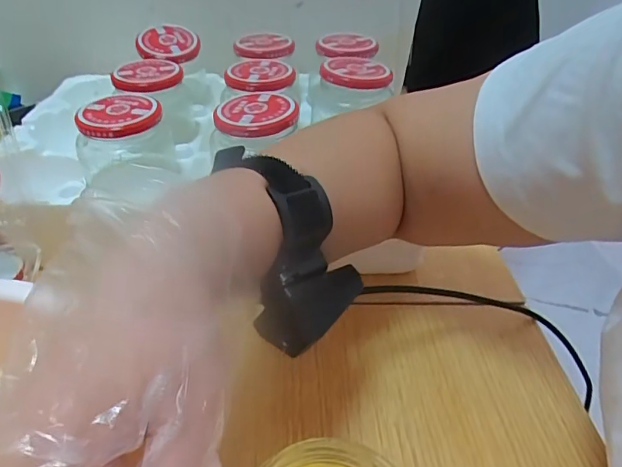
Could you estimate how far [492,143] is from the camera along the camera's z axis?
0.27 meters

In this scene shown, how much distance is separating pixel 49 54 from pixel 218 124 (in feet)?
1.57

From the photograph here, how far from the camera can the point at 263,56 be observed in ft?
1.69

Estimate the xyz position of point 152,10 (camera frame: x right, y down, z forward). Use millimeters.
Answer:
(-187, -264, 534)

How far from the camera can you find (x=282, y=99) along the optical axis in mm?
400

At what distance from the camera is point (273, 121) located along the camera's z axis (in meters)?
0.37

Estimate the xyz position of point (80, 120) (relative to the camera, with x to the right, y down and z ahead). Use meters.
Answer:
(-0.191, -0.094, 0.369)

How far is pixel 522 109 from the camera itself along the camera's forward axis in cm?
26.0

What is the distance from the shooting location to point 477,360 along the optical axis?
14.44 inches

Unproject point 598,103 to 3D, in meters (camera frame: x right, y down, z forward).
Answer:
(0.135, -0.061, 0.234)

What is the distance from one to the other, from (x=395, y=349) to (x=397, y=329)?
18 millimetres

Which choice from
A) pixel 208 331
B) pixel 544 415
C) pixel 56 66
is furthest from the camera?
pixel 56 66

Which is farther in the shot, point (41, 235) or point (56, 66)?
point (56, 66)

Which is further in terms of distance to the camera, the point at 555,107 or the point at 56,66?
the point at 56,66

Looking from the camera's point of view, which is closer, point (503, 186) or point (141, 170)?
point (503, 186)

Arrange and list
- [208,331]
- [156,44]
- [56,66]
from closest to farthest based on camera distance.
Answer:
[208,331] → [156,44] → [56,66]

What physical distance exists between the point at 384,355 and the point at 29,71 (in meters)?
0.72

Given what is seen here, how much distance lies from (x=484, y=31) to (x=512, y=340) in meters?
0.61

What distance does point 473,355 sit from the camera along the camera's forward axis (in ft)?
1.21

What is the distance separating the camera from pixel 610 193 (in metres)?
0.24

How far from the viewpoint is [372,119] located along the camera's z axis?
1.018ft

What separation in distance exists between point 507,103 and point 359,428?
0.22 m

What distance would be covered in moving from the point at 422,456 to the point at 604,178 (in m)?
0.19
